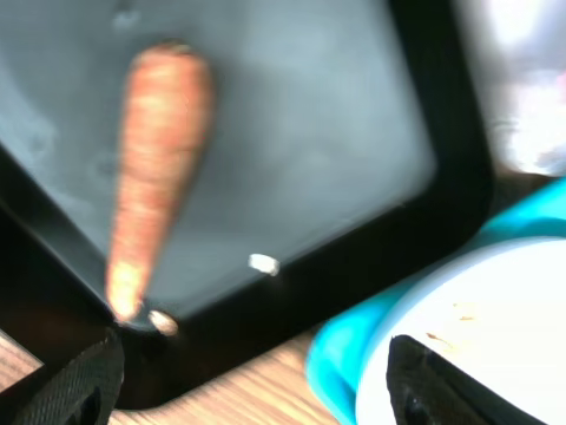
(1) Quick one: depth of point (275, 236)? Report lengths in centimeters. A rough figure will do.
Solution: 18 cm
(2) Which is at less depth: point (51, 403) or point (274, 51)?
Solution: Point (51, 403)
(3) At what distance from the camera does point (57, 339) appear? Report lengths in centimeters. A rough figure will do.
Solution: 15 cm
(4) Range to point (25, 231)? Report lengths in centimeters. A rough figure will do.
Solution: 15 cm
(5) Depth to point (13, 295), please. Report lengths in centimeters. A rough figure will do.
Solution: 14 cm
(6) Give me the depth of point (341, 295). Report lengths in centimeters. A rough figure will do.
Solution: 17 cm
